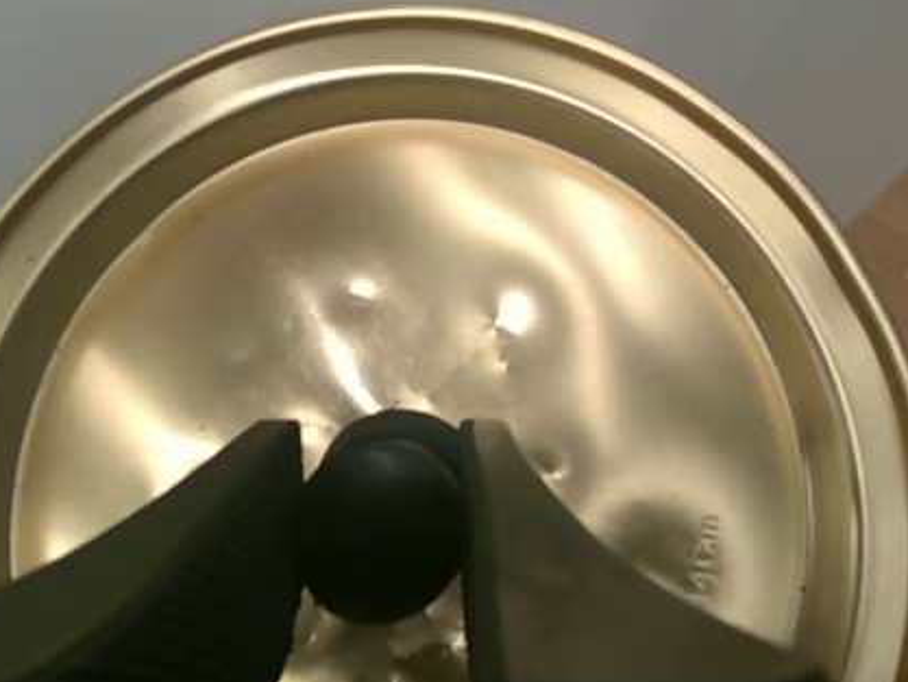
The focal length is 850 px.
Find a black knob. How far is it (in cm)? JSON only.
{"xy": [382, 537], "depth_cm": 11.4}
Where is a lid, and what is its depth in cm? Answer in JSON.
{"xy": [460, 216], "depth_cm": 14.9}
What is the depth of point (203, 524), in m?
0.09
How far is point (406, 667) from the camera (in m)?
0.13
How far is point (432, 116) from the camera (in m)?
0.15
